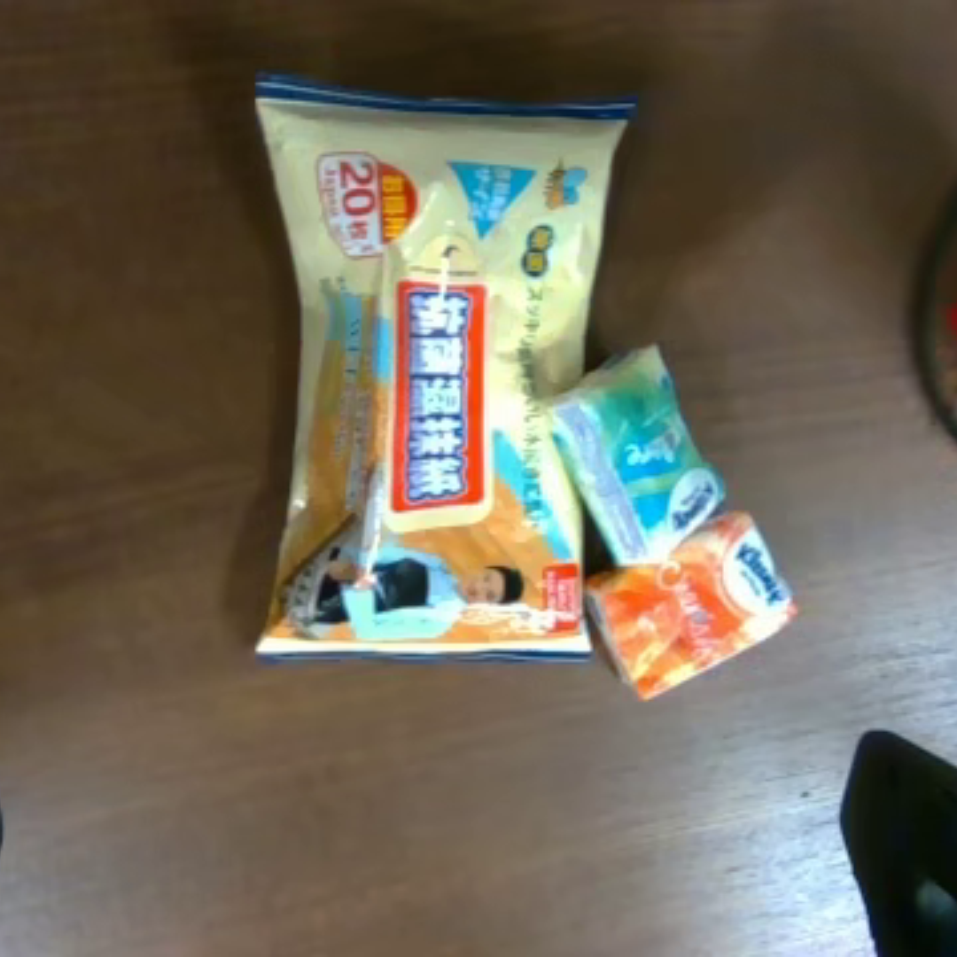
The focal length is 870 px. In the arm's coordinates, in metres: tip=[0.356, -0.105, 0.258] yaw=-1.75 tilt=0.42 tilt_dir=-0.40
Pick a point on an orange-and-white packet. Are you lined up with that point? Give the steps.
Orange-and-white packet: pixel (687, 610)
Going straight down, the gripper lands at: (365, 541)
Error right in the picture ≈ 0.131 m
Error up in the picture ≈ -0.030 m
Picture right, in the arm's axes = (cos(yaw), sin(yaw)) = (cos(-1.75), sin(-1.75)) = (-0.178, -0.984)
Picture up, in the arm's axes = (-sin(yaw), cos(yaw)) = (0.984, -0.178)
Move = error right × picture right + error up × picture up = 0.131 × (-0.178, -0.984) + (-0.030) × (0.984, -0.178) = (-0.053, -0.124) m
Target = tip + move = (0.356, -0.105) + (-0.053, -0.124) = (0.303, -0.229) m
Distance to move = √((-0.053)² + (-0.124)²) = 0.135 m
Lined up (within 0.02 m)? 0.135 ≥ 0.02, so no
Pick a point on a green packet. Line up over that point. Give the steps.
Green packet: pixel (652, 490)
Going straight down, the gripper lands at: (365, 541)
Error right in the picture ≈ 0.108 m
Error up in the picture ≈ 0.020 m
Picture right, in the arm's axes = (cos(yaw), sin(yaw)) = (cos(-1.75), sin(-1.75)) = (-0.178, -0.984)
Picture up, in the arm's axes = (-sin(yaw), cos(yaw)) = (0.984, -0.178)
Move = error right × picture right + error up × picture up = 0.108 × (-0.178, -0.984) + 0.020 × (0.984, -0.178) = (0.000, -0.110) m
Target = tip + move = (0.356, -0.105) + (0.000, -0.110) = (0.356, -0.215) m
Distance to move = √(0.000² + (-0.110)²) = 0.110 m
Already lined up (within 0.02 m)? 0.110 ≥ 0.02, so no
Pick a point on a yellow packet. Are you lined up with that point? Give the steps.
Yellow packet: pixel (439, 190)
Going straight down, the gripper lands at: (365, 541)
Error right in the picture ≈ 0.024 m
Error up in the picture ≈ 0.124 m
Picture right, in the arm's axes = (cos(yaw), sin(yaw)) = (cos(-1.75), sin(-1.75)) = (-0.178, -0.984)
Picture up, in the arm's axes = (-sin(yaw), cos(yaw)) = (0.984, -0.178)
Move = error right × picture right + error up × picture up = 0.024 × (-0.178, -0.984) + 0.124 × (0.984, -0.178) = (0.118, -0.046) m
Target = tip + move = (0.356, -0.105) + (0.118, -0.046) = (0.474, -0.151) m
Distance to move = √(0.118² + (-0.046)²) = 0.127 m
Lined up (within 0.02 m)? 0.127 ≥ 0.02, so no
